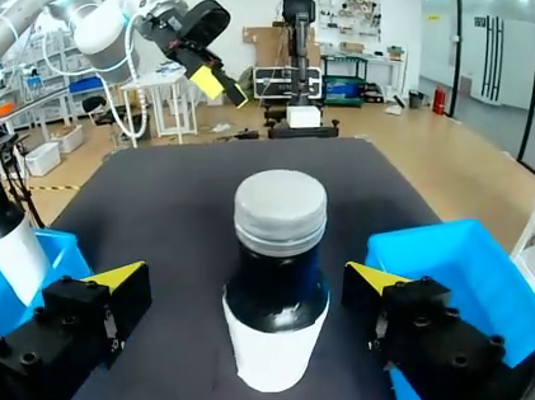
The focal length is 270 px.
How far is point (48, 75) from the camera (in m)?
3.416
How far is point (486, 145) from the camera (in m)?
2.518
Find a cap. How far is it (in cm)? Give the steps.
Pixel: (280, 206)
Opposite edges: (234, 213), (325, 213)
Apparent span = 325 - 234 = 91 px
True span ≈ 3.8 cm
Distance from the camera = focal length * true span / apparent span = 270 * 3.8 / 91 = 11.3 cm
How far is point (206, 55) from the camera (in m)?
0.396
